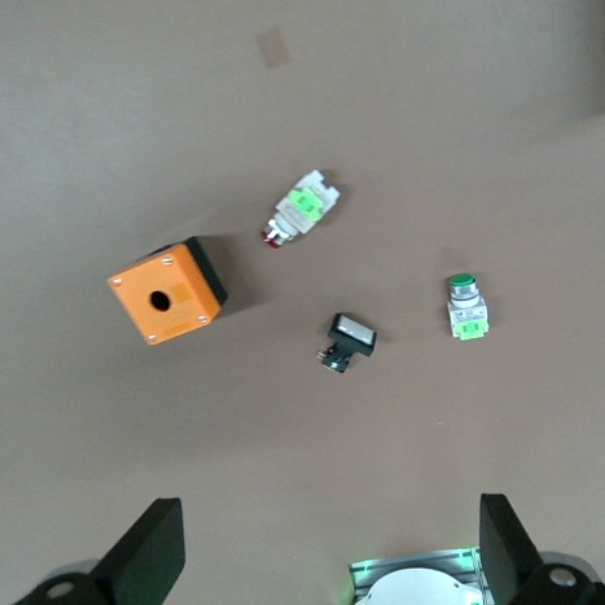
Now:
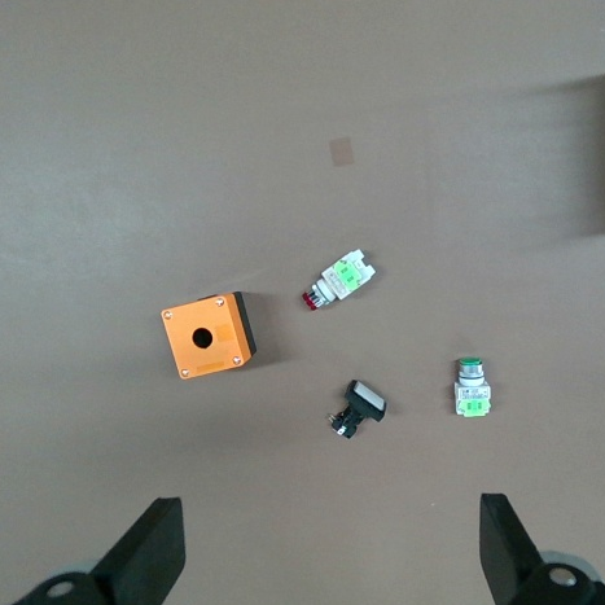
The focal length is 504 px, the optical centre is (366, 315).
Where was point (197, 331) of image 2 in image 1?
[152, 294]
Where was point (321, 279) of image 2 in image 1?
[278, 213]
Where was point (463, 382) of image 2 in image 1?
[456, 304]
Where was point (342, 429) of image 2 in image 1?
[333, 365]
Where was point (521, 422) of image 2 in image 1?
[525, 335]
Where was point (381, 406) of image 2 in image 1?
[370, 339]
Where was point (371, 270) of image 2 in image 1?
[334, 192]
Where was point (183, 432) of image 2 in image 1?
[173, 385]
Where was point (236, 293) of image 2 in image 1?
[190, 240]
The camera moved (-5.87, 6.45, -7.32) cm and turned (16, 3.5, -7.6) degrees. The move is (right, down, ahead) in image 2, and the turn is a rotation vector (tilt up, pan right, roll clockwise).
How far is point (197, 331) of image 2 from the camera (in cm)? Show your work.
In image 1: (152, 294)
Lens distortion: small
Corrected for the turn = (152, 294) rotated by (-16, -3.5, 7.6) degrees = (105, 406)
Parallax in x = 105 - 197 = -92 px
Pixels from centre = 105 - 366 = -261 px
Depth = (focal length × move right - pixels from centre × move ahead) / parallax = (504 × (-5.87) - (-261) × (-7.32)) / (-92) = (-2958.48 - 1910.52) / (-92) = -4869 / (-92) = 52.9 cm
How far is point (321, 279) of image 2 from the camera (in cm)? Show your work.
In image 1: (278, 213)
Lens distortion: small
Corrected for the turn = (278, 213) rotated by (-16, -3.5, 7.6) degrees = (253, 342)
Parallax in x = 253 - 321 = -68 px
Pixels from centre = 253 - 366 = -113 px
Depth = (focal length × move right - pixels from centre × move ahead) / parallax = (504 × (-5.87) - (-113) × (-7.32)) / (-68) = (-2958.48 - 827.16) / (-68) = -3785.64 / (-68) = 55.7 cm
